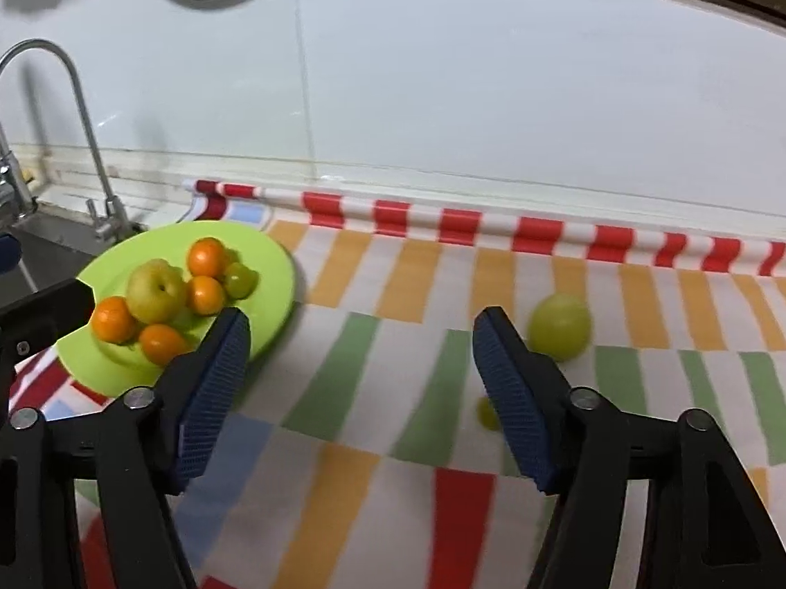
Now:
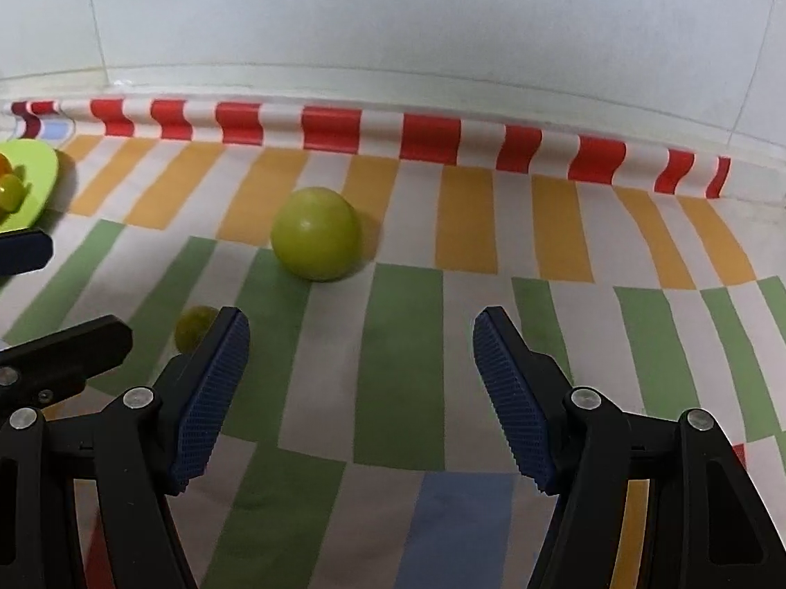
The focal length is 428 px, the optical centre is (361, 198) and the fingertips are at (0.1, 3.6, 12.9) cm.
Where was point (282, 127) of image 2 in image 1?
[494, 232]
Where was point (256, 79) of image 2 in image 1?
[469, 189]
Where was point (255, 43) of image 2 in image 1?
[472, 159]
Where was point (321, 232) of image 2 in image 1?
[571, 327]
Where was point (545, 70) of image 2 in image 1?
[684, 186]
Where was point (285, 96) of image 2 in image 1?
[493, 205]
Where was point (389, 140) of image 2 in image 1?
[578, 245]
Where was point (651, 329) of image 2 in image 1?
[764, 383]
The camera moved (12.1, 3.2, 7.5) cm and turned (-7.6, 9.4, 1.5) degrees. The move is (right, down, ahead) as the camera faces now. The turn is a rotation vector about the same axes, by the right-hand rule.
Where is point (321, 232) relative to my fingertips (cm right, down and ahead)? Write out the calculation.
Same point in image 1: (571, 327)
Lens distortion: too large to triangulate
Estimated depth ≈ 21.3 cm
Right of the camera = (x − centre x) × depth ÷ focal length = (321 − 361) × 21.3 ÷ 428 = -2.0 cm
Down from the camera = (y − centre y) × depth ÷ focal length = (232 − 198) × 21.3 ÷ 428 = 1.7 cm
From the fingertips = (right, down, depth) − fingertips = (-2.0, 1.7, 21.3) − (0.1, 3.6, 12.9) = (-2.1, -1.9, 8.4) cm
Between the fingers? no
